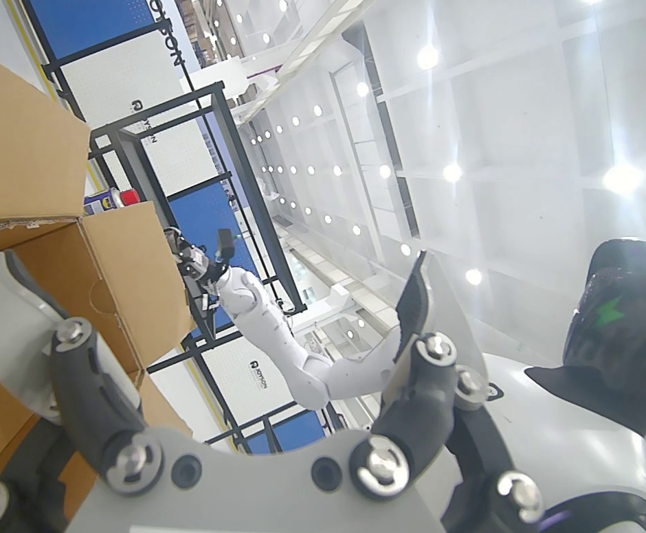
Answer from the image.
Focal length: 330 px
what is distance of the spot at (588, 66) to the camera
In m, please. 3.79 metres or so.
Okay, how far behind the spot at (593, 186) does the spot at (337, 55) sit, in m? About 2.29 metres further away.
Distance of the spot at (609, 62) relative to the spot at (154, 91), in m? It comes to 4.61 metres.
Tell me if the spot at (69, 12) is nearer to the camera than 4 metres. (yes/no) yes
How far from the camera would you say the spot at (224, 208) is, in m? Roughly 3.01 metres.
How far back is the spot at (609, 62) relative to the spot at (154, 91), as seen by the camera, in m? 1.13 metres farther.
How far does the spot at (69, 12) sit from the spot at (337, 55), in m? That's roughly 5.64 metres.
